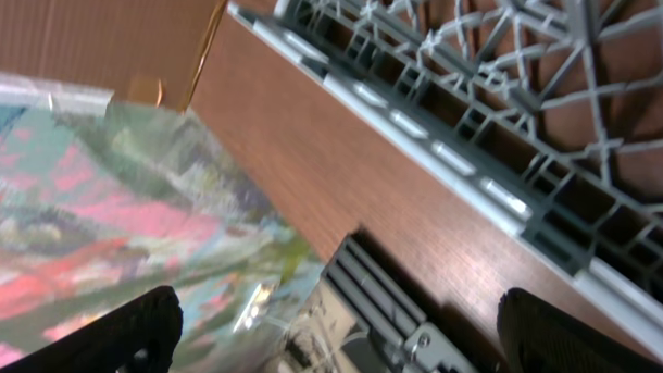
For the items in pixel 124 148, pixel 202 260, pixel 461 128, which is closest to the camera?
pixel 461 128

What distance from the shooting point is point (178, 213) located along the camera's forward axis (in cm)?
71.4

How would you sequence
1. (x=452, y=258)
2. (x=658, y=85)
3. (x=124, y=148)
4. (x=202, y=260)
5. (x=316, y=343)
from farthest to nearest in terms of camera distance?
(x=316, y=343) > (x=202, y=260) > (x=124, y=148) > (x=452, y=258) > (x=658, y=85)

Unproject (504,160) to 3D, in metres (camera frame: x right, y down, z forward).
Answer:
(0.130, -0.020, 0.263)

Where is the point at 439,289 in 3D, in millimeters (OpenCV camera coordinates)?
(95, 90, 308)

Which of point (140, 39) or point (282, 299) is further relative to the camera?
point (282, 299)

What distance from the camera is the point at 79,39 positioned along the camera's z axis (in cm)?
41.9

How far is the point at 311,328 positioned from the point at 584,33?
159.1cm

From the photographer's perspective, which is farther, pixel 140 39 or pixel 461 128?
pixel 140 39

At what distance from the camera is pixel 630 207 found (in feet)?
0.70

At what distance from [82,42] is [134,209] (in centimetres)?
30.9

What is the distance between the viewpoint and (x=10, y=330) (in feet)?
2.12

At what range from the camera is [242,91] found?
1.542ft

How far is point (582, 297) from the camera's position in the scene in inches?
9.55

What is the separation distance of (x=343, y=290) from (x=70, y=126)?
432 mm

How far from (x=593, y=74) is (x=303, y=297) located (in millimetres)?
1419

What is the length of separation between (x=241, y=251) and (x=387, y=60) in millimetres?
760

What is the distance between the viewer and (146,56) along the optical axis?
475 mm

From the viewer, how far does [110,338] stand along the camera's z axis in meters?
0.07

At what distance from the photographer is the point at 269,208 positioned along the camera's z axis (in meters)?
0.90

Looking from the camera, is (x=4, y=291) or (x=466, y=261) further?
(x=4, y=291)

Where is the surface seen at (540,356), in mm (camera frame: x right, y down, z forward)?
(44, 36, 73)

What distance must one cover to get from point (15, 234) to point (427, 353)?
0.61 metres
